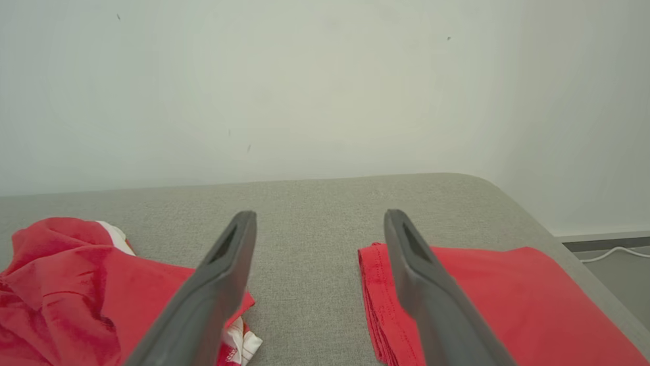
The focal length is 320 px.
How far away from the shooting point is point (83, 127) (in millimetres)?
598

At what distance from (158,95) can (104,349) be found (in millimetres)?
473

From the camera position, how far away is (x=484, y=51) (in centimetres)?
57.4

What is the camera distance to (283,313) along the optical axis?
0.290m

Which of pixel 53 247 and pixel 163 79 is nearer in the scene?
pixel 53 247

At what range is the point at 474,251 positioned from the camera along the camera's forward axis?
1.059 ft

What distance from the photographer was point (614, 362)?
0.229 m

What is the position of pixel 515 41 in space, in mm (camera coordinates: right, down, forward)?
(344, -255, 570)

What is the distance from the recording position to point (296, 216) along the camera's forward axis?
16.39 inches

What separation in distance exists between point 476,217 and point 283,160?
375 mm

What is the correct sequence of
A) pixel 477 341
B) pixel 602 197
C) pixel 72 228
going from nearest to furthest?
pixel 477 341
pixel 72 228
pixel 602 197

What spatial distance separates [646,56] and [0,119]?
1233 millimetres

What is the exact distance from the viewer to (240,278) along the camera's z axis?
0.088 m

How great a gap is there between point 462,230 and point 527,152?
39.8cm

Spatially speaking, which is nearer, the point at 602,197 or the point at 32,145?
the point at 32,145

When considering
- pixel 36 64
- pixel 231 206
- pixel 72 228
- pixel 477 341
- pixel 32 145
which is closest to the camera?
pixel 477 341

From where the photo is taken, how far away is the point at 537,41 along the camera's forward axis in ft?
1.872

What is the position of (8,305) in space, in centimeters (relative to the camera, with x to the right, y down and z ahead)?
(-26.4, 10.2, 26.0)

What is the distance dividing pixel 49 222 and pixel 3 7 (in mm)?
446

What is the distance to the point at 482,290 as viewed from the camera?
275 millimetres

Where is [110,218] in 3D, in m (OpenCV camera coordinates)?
(-0.276, 0.046, 0.417)

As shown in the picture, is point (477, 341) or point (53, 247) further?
point (53, 247)

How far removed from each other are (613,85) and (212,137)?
800mm
